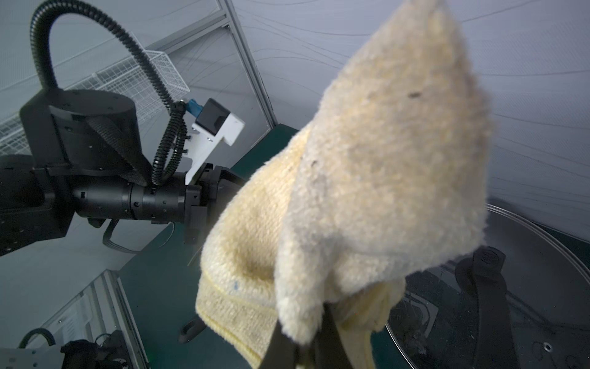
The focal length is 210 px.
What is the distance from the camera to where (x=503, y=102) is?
14.42 inches

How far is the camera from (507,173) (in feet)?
1.403

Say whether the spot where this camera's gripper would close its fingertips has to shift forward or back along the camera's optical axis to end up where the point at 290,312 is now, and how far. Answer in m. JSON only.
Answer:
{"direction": "back", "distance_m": 0.027}

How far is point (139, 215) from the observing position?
0.231 m

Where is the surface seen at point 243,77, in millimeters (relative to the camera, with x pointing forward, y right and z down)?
(762, -203, -356)

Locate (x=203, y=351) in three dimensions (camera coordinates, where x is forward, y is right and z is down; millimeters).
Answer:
(442, -205, 339)

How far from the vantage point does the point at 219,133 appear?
0.227 metres

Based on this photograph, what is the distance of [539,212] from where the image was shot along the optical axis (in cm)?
42.8

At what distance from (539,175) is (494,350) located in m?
0.350

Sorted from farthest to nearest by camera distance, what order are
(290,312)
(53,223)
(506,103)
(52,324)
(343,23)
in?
(52,324) > (343,23) > (506,103) > (53,223) > (290,312)

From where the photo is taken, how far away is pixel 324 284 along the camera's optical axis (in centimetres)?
7.4

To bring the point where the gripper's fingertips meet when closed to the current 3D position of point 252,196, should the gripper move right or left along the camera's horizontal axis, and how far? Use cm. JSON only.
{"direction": "left", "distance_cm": 2.0}

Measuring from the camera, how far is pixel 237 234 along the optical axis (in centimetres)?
8.9

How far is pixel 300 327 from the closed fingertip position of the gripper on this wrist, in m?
0.029

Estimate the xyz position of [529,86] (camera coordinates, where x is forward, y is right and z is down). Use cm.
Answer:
(33.2, 37.2, -14.3)

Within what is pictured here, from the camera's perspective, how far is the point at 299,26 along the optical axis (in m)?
0.521

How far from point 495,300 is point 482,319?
3.3 cm

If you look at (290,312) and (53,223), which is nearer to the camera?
(290,312)

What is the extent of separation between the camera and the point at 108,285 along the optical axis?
0.642 m

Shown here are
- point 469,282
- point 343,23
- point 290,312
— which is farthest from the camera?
point 343,23

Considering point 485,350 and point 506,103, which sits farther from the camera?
point 506,103

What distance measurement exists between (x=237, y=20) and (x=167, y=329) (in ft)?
2.726

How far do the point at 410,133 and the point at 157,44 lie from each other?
72.2cm

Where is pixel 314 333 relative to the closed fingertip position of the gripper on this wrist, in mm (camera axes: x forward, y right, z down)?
(-26, 5, -3)

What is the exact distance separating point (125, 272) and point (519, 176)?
1.058 metres
